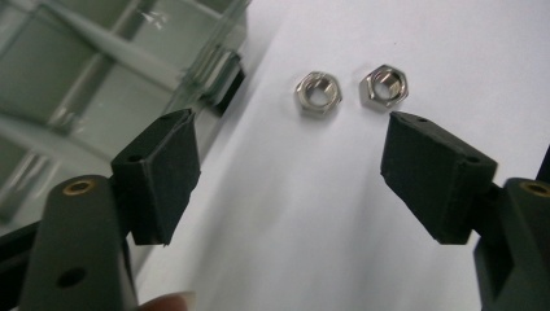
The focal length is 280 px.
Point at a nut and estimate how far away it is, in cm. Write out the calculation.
Pixel: (318, 80)
Edges: (299, 102), (338, 83)
Span in pixels = sqrt((338 - 299)^2 + (102 - 83)^2) = 43 px
Actual span: about 2.2 cm
Distance from the camera = focal length * actual span / span in pixels = 280 * 2.2 / 43 = 14.3 cm
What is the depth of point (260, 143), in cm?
14.6
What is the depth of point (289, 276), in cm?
13.9
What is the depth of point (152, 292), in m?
0.14
